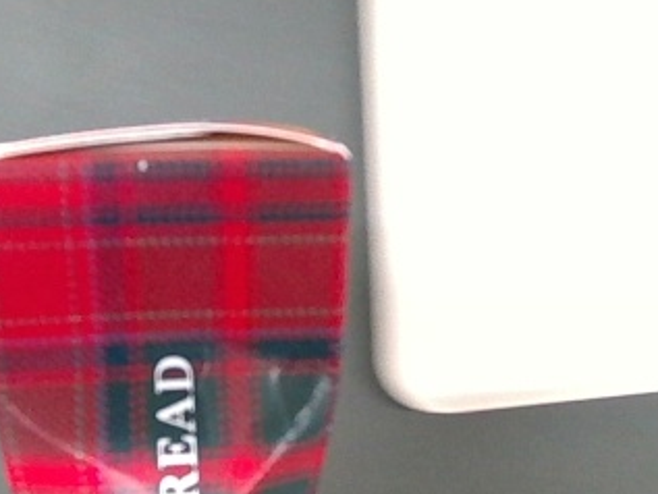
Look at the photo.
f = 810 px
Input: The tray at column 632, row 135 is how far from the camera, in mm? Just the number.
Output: 456
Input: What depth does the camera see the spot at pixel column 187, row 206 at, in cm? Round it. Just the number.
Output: 8
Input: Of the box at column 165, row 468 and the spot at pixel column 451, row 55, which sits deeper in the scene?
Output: spot at pixel column 451, row 55
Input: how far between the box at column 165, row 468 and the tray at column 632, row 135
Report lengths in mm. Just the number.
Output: 422
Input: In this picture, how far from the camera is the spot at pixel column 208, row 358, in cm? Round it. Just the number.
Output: 8
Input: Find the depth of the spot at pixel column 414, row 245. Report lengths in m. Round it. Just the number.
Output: 0.44
